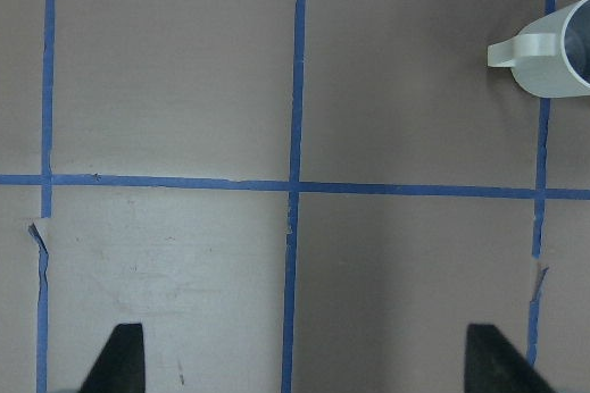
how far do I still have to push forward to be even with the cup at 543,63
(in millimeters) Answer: 300mm
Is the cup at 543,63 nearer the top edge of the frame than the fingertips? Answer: yes
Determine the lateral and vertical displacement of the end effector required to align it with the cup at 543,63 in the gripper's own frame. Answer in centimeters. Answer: right: 22.6cm / up: 9.6cm
